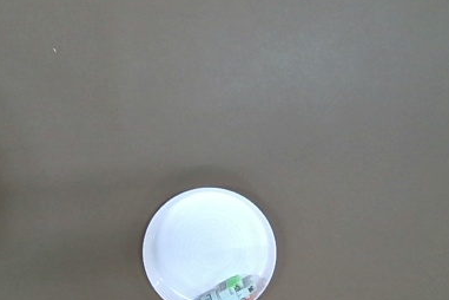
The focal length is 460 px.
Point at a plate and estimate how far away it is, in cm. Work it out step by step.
Pixel: (209, 235)
Endpoints: (143, 252), (275, 252)
Size in the image = 275 − 143 = 132 px
Physical size ≈ 18.3 cm
Depth = focal length × physical size ÷ size in the image = 460 × 18.3 ÷ 132 = 63.8 cm
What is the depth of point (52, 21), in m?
0.616
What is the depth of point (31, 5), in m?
0.614
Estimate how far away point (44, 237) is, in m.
0.649
